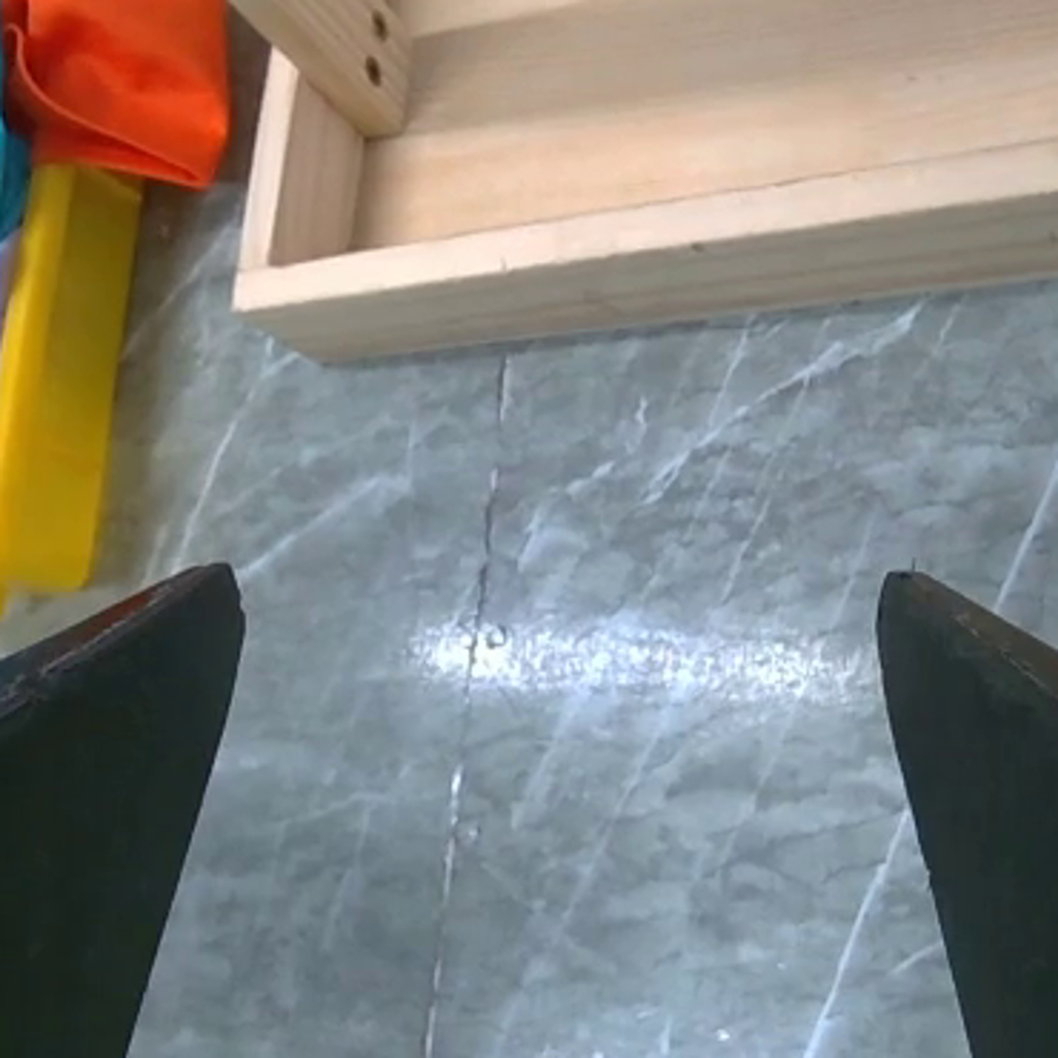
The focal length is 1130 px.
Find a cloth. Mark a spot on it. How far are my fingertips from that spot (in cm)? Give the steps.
Where the fingertips would meet: at (550, 600), depth: about 14.9 cm
Cloth: at (115, 24), depth: about 44.8 cm
Ahead = object depth - fingertip depth = 44.8 - 14.9 = 29.9 cm
Right of the fingertips: about -18.5 cm
Down from the fingertips: about -19.3 cm
Distance = sqrt(ahead^2 + right^2 + down^2) = sqrt(29.9^2 + (-18.5)^2 + (-19.3)^2) = 40.1 cm
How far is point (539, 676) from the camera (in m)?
0.36
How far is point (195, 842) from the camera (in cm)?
39.6
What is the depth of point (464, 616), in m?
0.38
